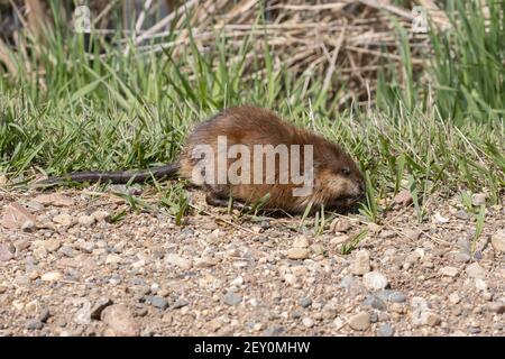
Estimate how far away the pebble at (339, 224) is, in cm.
382.8
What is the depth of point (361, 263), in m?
3.510
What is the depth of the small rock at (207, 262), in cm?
350.0
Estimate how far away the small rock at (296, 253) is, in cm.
358.6
